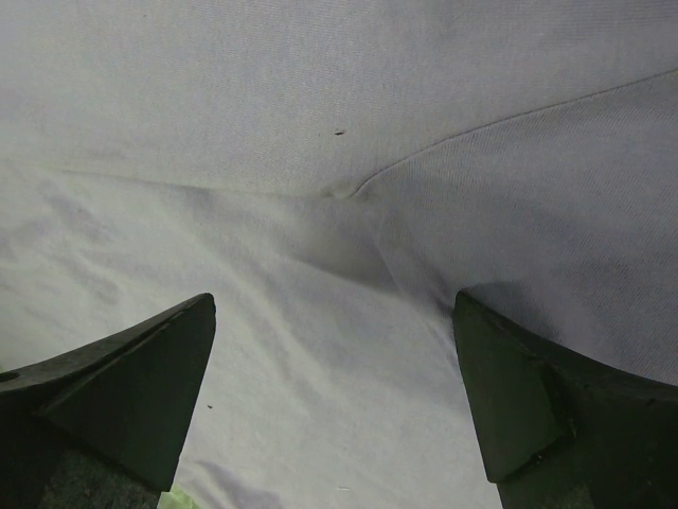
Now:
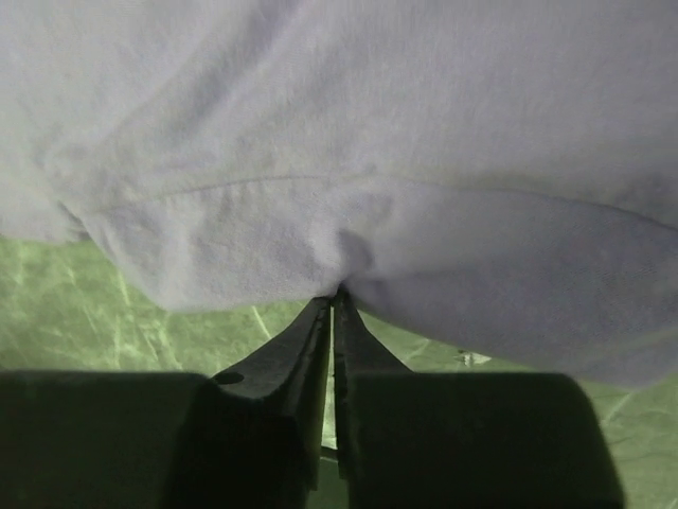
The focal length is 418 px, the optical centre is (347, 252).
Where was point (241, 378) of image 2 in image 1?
on the gripper
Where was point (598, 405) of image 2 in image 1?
on the gripper
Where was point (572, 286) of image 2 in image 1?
out of view
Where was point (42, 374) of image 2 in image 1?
on the gripper
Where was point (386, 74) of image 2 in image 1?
out of view
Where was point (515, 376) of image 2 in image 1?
on the gripper
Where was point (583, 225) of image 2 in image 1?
out of view
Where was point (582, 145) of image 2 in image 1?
out of view
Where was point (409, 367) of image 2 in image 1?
on the gripper
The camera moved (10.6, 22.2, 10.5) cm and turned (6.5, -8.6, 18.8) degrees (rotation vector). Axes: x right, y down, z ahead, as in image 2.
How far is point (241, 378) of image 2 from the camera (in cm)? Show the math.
In image 1: it moves with the camera, so can't triangulate
Depth ≈ 7.5 cm
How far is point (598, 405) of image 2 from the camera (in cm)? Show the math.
In image 1: it moves with the camera, so can't triangulate
Depth ≈ 3.2 cm
